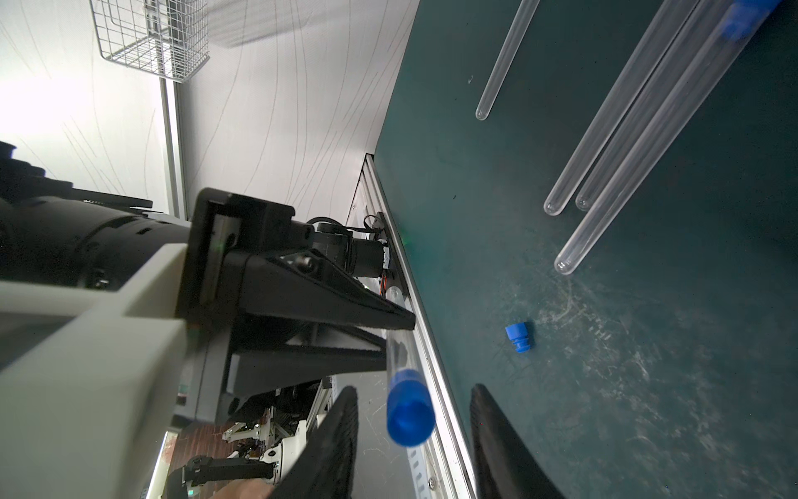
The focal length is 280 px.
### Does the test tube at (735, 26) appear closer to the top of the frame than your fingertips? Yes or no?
Yes.

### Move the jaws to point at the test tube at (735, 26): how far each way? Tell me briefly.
You'd go 16.3 centimetres to the right and 11.6 centimetres up.

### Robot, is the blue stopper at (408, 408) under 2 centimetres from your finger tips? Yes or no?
yes

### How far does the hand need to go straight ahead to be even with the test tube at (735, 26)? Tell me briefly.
Approximately 10.9 centimetres.

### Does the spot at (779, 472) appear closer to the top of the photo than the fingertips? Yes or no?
No.

